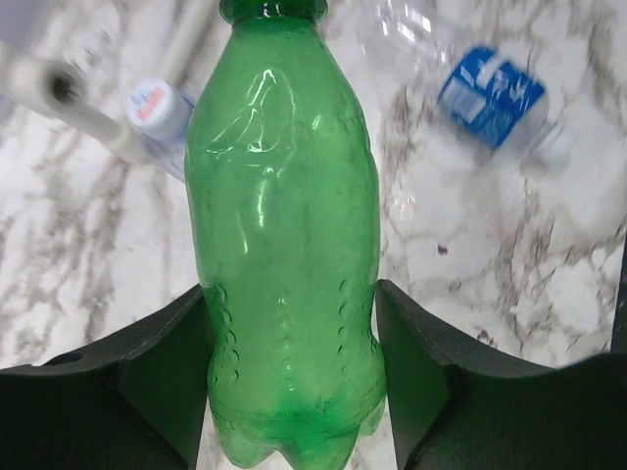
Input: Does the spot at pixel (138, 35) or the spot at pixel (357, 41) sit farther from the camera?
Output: spot at pixel (138, 35)
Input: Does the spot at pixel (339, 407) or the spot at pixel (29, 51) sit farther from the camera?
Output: spot at pixel (29, 51)
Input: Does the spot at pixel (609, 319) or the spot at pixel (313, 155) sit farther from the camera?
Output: spot at pixel (609, 319)
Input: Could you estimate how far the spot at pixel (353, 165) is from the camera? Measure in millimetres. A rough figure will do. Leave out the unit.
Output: 99
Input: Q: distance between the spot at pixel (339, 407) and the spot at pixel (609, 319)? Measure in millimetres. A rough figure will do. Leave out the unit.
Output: 302
